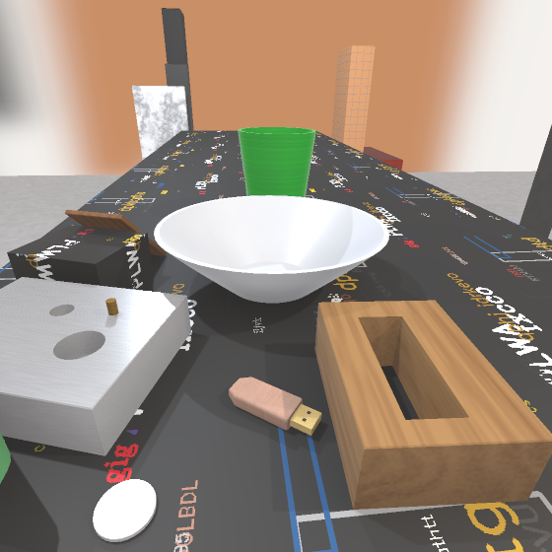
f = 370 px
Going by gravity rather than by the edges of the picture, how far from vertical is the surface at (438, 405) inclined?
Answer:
0°
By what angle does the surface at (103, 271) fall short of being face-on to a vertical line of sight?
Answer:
90°
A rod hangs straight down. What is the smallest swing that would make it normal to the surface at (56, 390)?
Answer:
0°
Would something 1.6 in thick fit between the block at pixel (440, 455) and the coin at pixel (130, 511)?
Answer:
Yes
